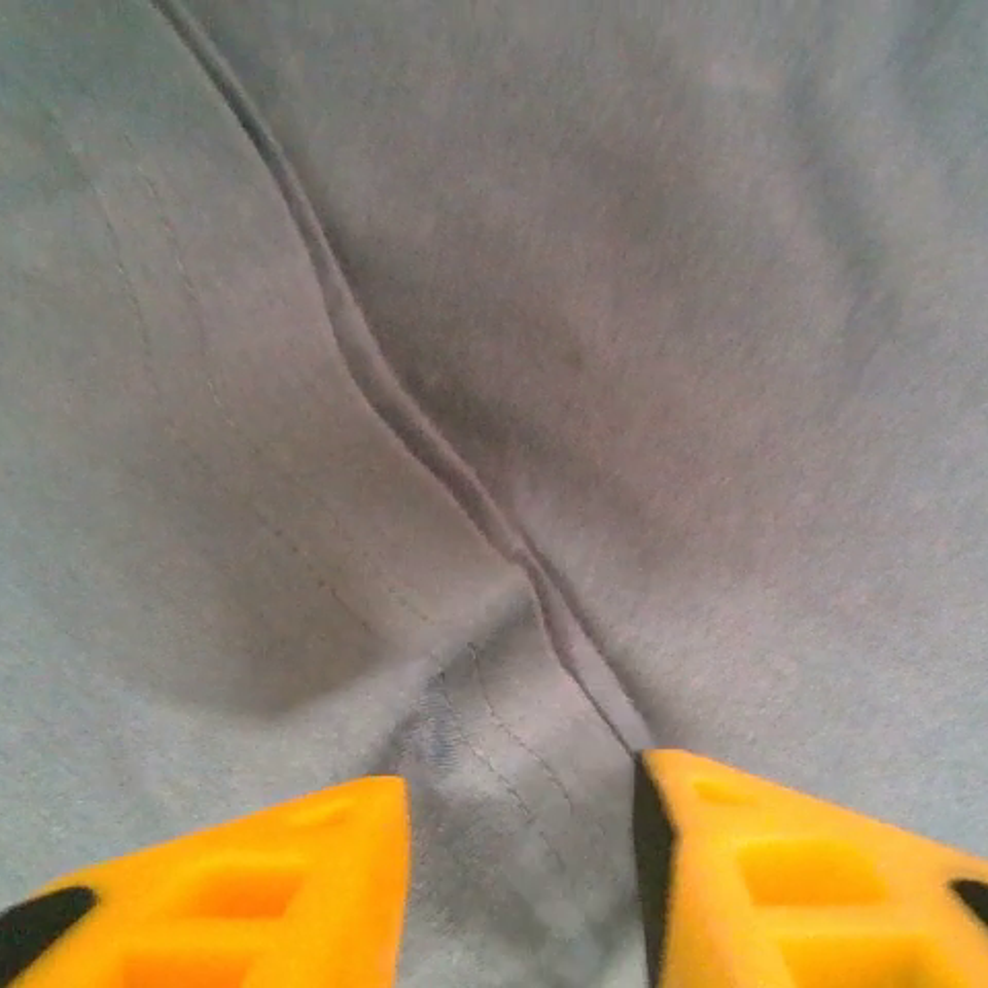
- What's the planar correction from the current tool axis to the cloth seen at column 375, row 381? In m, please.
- Left 0.019m, then up 0.039m
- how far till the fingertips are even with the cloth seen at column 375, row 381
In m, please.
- Approx. 0.032m
